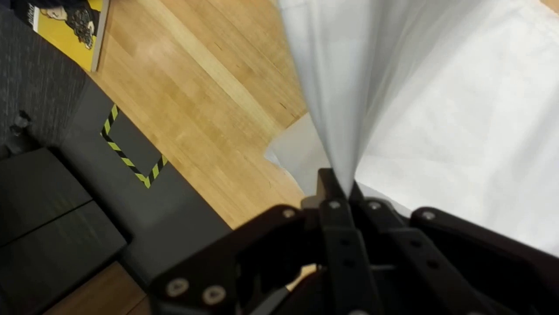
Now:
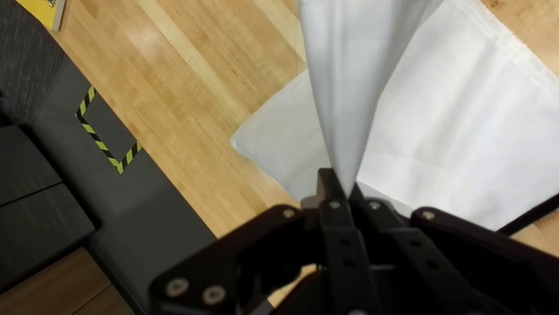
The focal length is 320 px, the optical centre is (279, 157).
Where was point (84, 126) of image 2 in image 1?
[109, 144]
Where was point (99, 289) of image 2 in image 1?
[136, 301]
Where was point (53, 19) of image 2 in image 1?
[91, 61]
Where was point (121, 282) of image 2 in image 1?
hidden
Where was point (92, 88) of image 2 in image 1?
[116, 107]
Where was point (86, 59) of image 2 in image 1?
[126, 97]
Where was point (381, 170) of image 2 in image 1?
[449, 200]
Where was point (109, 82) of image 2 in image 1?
[150, 119]
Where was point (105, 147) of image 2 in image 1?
[131, 163]
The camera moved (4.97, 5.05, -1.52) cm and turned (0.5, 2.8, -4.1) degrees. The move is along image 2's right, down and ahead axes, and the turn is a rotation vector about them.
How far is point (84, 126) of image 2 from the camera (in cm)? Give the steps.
Match in image 1: (109, 144)
Lens distortion: small
With the camera's turn undone = (109, 144) rotated by (-0.5, -2.8, 4.1) degrees = (90, 133)
Parallax in y = 133 - 126 = 7 px, too small to triangulate
Estimated depth ~ 209.0 cm
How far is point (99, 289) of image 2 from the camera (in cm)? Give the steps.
Match in image 1: (136, 301)
Lens distortion: small
With the camera's turn undone = (136, 301) rotated by (-0.5, -2.8, 4.1) degrees = (106, 296)
Parallax in x = 106 - 99 = 7 px, too small to triangulate
Estimated depth ~ 228.0 cm
